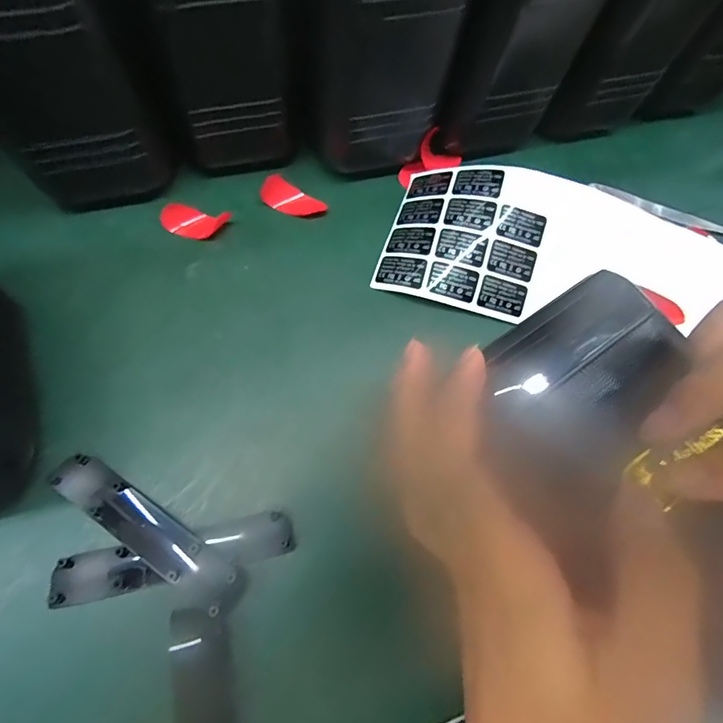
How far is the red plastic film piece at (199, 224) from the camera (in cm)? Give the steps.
Endpoints: (161, 211), (227, 223)
Physical span ≈ 4.0 cm
Span in pixels = √((227 - 161)² + (223 - 211)²) = 67 px
Focal length ≈ 440 px
Distance = focal length · physical span / span in pixels = 440 · 4.0 / 67 = 26.3 cm
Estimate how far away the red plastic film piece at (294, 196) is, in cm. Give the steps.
Endpoints: (266, 177), (323, 213)
Physical span ≈ 4.2 cm
Span in pixels = √((323 - 266)² + (213 - 177)²) = 67 px
Distance = focal length · physical span / span in pixels = 440 · 4.2 / 67 = 27.6 cm
